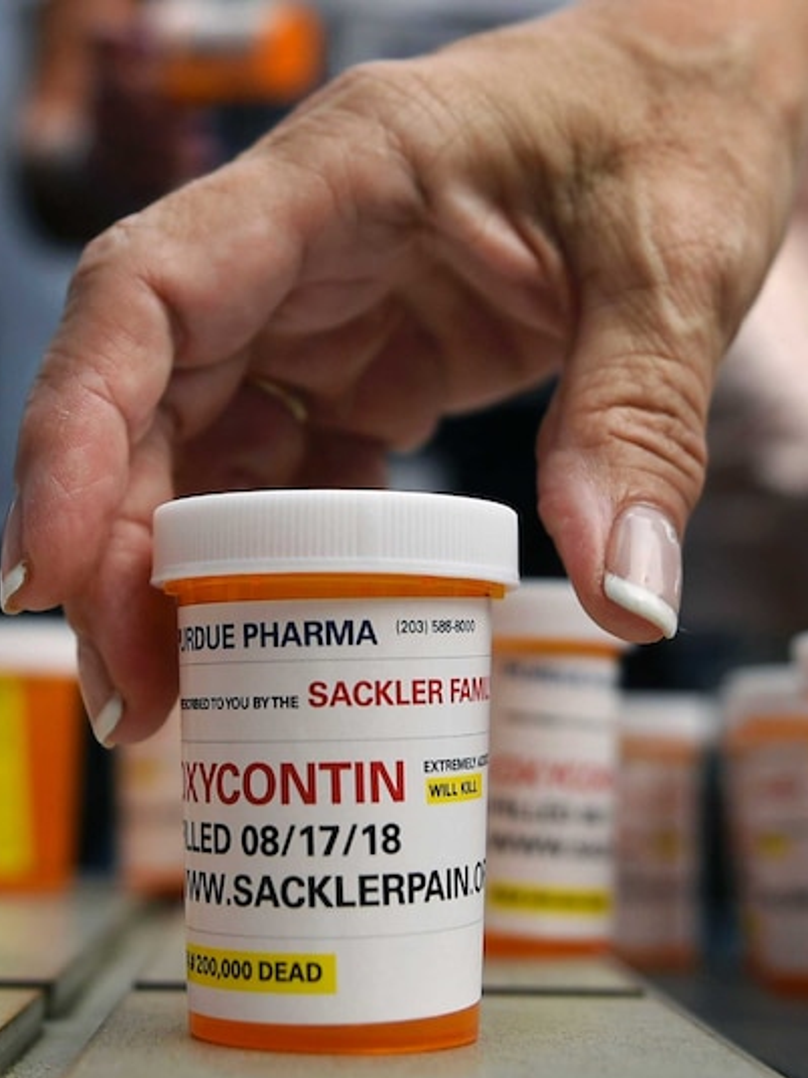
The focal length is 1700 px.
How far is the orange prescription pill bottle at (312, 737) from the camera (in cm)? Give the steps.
Edges: (334, 488), (334, 1053)
True span: about 6.5 cm
Span in pixels = 1053 - 488 = 565 px
Depth = focal length * true span / span in pixels = 1700 * 6.5 / 565 = 19.6 cm
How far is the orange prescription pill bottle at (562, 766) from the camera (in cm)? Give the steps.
Edges: (557, 580), (545, 954)
True span: about 6.4 cm
Span in pixels = sqrt((557 - 545)^2 + (954 - 580)^2) = 374 px
Depth = focal length * true span / span in pixels = 1700 * 6.4 / 374 = 29.1 cm
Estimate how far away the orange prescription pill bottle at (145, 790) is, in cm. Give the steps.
Edges: (173, 709), (178, 893)
True span: about 4.4 cm
Span in pixels = sqrt((178 - 173)^2 + (893 - 709)^2) = 184 px
Depth = focal length * true span / span in pixels = 1700 * 4.4 / 184 = 40.7 cm
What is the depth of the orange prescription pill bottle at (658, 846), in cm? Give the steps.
Edges: (667, 694), (658, 968)
True span: about 5.7 cm
Span in pixels = sqrt((667 - 658)^2 + (968 - 694)^2) = 274 px
Depth = focal length * true span / span in pixels = 1700 * 5.7 / 274 = 35.4 cm
